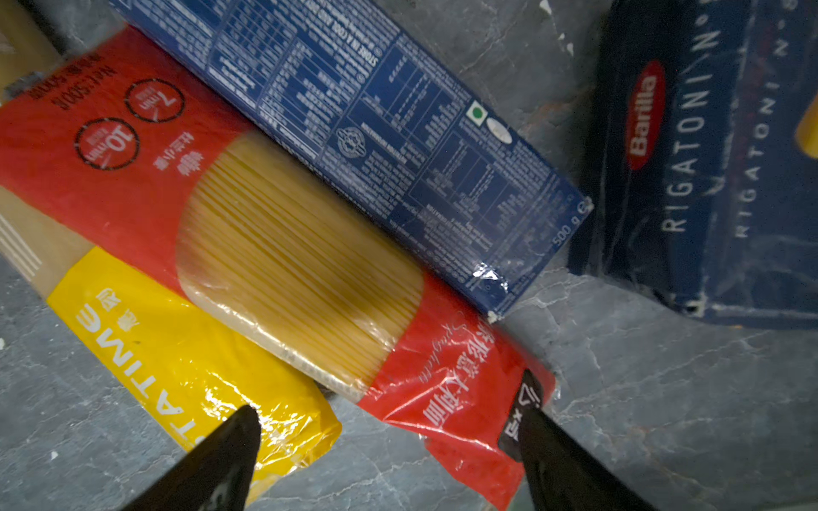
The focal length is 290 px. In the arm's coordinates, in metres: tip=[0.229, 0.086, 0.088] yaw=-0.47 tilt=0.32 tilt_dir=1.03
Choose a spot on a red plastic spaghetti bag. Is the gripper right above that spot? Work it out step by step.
Red plastic spaghetti bag: pixel (288, 247)
Spot straight below the gripper: (386, 357)
Error right in the picture ~ -0.045 m
Error up in the picture ~ 0.048 m
Picture right, in the arm's axes = (cos(yaw), sin(yaw)) = (cos(-0.47), sin(-0.47)) = (0.892, -0.453)
Picture up, in the arm's axes = (-sin(yaw), cos(yaw)) = (0.453, 0.892)
Move = error right * picture right + error up * picture up = -0.045 * (0.892, -0.453) + 0.048 * (0.453, 0.892) = (-0.018, 0.063) m
Target = tip + move = (0.229, 0.086) + (-0.018, 0.063) = (0.211, 0.149) m
Distance to move = sqrt((-0.018)**2 + 0.063**2) = 0.066 m
Lined up (within 0.02 m)? 0.066 >= 0.02, so no
